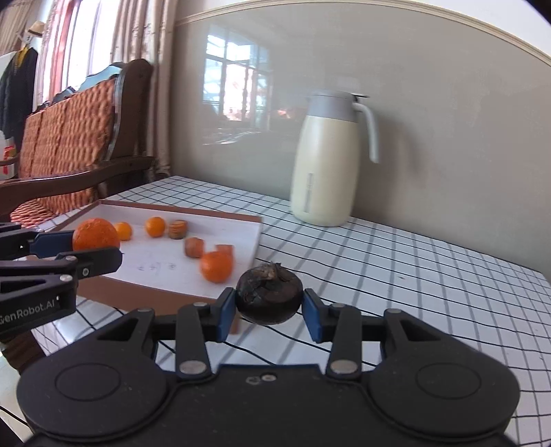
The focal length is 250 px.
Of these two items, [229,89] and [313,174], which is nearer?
[313,174]

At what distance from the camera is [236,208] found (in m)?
0.577

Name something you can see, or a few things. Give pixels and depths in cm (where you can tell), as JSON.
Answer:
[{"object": "dark wooden bench", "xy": [79, 137], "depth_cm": 71.3}, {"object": "counter", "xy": [395, 261], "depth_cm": 42.0}, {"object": "dark fruit", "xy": [269, 297], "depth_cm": 13.3}, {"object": "tray", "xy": [256, 237]}]

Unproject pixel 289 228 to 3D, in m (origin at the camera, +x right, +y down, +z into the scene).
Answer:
(0.039, -0.011, 0.503)

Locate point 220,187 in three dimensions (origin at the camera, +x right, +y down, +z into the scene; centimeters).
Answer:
(-13.8, -13.2, 71.0)

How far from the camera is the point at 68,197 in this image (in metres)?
0.764

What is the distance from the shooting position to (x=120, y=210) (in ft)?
1.443

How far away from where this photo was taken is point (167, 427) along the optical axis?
0.036 metres

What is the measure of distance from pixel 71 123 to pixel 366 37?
43.53 inches

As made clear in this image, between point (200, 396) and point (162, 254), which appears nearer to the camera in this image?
point (200, 396)

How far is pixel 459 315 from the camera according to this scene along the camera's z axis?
28.6 cm

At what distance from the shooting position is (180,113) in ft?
2.487

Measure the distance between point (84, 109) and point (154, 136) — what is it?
1.132ft

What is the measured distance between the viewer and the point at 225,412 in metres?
0.043

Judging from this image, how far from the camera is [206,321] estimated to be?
0.093m

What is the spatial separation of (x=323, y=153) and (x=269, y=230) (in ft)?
0.592

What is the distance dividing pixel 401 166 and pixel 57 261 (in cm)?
62.7

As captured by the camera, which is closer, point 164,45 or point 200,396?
point 200,396
